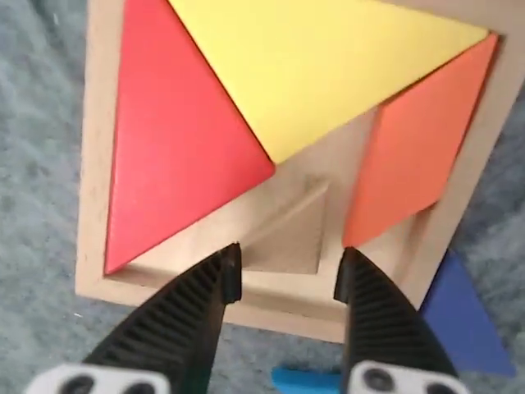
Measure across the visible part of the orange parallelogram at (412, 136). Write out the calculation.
Real size ≈ 2.7 cm
Edges: (375, 122), (456, 154)
Apparent size = √((456 − 375)² + (154 − 122)²) = 87 px
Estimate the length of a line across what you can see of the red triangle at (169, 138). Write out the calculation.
Real size ≈ 4.4 cm
Edges: (114, 135), (260, 145)
Apparent size = √((260 − 114)² + (145 − 135)²) = 146 px
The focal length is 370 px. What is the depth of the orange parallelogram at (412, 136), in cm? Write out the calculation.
Distance from the camera = focal length × real size / apparent size = 370 × 2.7 / 87 = 11.5 cm
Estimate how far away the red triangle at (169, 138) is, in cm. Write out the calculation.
Distance from the camera = focal length × real size / apparent size = 370 × 4.4 / 146 = 11.2 cm
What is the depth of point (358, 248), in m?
0.132
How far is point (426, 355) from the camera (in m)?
0.080
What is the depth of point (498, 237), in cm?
13.0
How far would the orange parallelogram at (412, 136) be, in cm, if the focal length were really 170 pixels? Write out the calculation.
Distance from the camera = focal length × real size / apparent size = 170 × 2.7 / 87 = 5.3 cm
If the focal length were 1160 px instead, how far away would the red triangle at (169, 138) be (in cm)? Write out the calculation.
Distance from the camera = focal length × real size / apparent size = 1160 × 4.4 / 146 = 35.0 cm
